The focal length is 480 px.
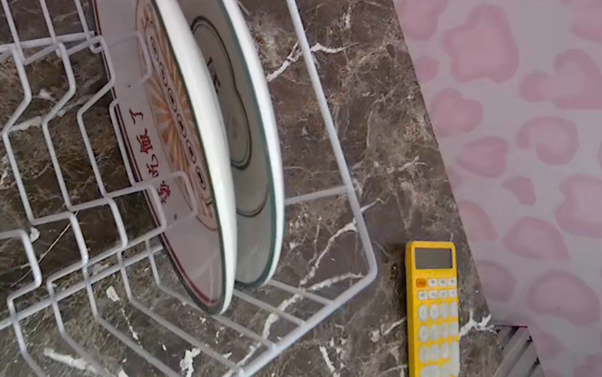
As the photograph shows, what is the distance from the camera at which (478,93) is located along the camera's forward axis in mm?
718

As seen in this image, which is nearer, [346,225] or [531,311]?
[346,225]

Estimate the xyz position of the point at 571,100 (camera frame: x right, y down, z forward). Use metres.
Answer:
(0.284, -0.094, 0.673)

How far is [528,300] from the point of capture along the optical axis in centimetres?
77.4

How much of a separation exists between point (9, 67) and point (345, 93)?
1.166 feet

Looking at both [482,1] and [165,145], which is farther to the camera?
[482,1]

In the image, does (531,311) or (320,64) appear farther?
(531,311)

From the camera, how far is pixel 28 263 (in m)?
0.271

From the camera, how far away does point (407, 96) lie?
2.099 ft

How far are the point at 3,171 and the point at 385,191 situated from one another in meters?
0.412

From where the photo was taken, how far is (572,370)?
772 mm

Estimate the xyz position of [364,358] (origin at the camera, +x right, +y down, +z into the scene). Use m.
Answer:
(0.051, 0.153, 0.512)

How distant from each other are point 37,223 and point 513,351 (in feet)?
2.121

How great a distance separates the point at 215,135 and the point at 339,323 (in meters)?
0.354

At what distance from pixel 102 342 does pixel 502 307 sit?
626 millimetres

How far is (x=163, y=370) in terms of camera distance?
33.2cm

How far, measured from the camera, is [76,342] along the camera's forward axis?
0.290 meters

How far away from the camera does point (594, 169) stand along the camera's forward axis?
2.245ft

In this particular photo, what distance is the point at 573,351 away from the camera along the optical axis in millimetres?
763

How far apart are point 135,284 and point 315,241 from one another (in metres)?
0.197

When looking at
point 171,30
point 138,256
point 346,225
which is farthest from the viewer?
point 346,225

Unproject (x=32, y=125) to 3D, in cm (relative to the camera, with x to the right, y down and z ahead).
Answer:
(-17.5, -3.9, 28.4)

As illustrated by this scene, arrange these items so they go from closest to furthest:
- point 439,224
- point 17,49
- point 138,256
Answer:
point 17,49, point 138,256, point 439,224
